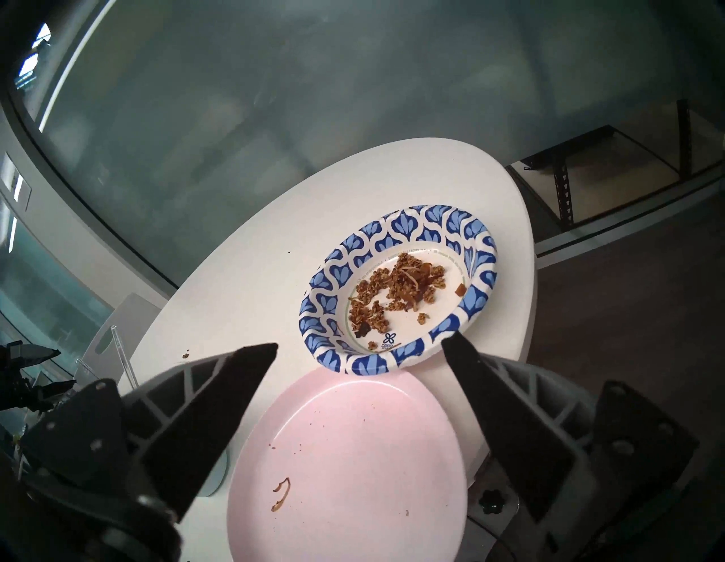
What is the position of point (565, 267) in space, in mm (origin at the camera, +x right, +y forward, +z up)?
(762, 936, 27)

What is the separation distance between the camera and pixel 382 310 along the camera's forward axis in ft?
0.863

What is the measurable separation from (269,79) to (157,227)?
0.775 meters

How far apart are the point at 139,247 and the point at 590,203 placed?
1962 millimetres

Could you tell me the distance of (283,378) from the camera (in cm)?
28.1

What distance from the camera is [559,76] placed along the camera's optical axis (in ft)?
2.030

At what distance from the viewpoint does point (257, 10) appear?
58.5 cm

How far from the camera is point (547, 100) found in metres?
0.673

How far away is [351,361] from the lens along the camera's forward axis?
185 millimetres

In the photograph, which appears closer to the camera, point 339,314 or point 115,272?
point 339,314

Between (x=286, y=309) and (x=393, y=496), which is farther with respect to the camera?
(x=286, y=309)

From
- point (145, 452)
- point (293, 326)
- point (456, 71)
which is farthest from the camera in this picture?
point (456, 71)

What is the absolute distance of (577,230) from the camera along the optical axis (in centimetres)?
99.1

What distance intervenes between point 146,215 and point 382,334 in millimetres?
1226

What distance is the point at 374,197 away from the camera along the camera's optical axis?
45.7 cm

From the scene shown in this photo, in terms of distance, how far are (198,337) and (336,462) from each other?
0.390 m

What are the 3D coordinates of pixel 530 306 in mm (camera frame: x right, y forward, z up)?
(124, 189, -23)

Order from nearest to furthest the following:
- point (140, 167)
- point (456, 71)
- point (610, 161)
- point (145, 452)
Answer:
point (145, 452) → point (456, 71) → point (140, 167) → point (610, 161)

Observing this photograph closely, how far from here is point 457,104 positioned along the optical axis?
719mm

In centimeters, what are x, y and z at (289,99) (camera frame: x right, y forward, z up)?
(-20.1, 75.3, 50.8)

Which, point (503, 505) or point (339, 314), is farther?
point (503, 505)

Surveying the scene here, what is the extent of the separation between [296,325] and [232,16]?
838 mm

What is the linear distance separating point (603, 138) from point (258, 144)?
164.6 centimetres
